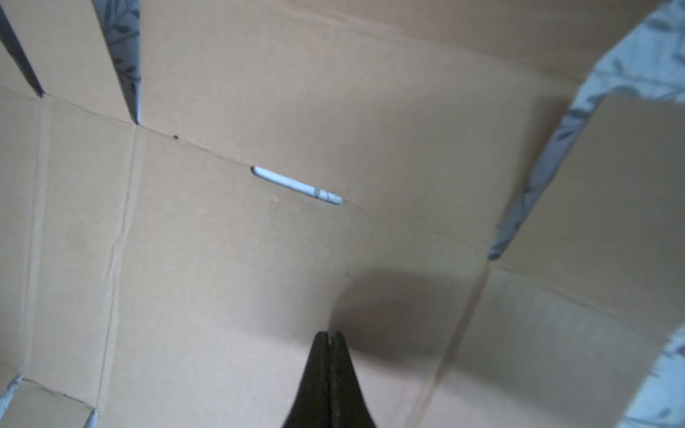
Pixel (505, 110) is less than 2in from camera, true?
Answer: No.
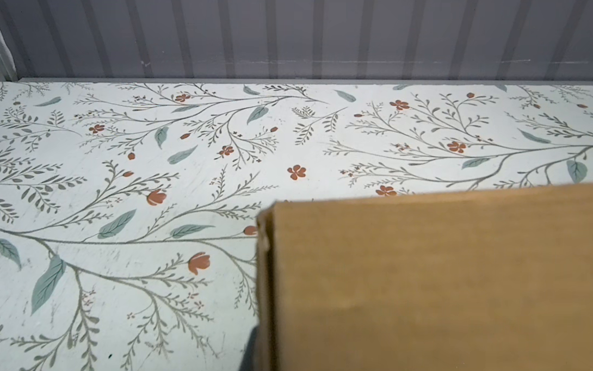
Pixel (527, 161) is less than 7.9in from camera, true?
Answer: No.
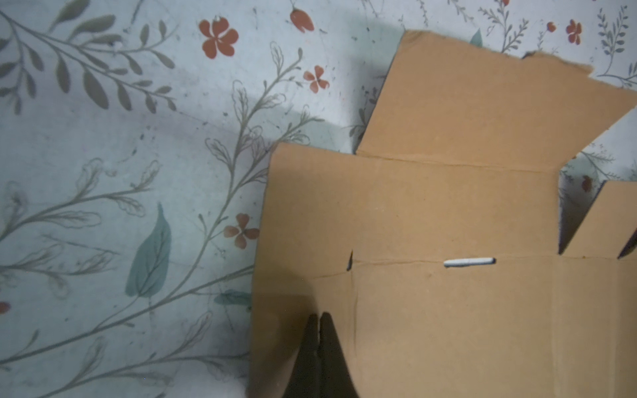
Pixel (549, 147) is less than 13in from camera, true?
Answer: Yes.
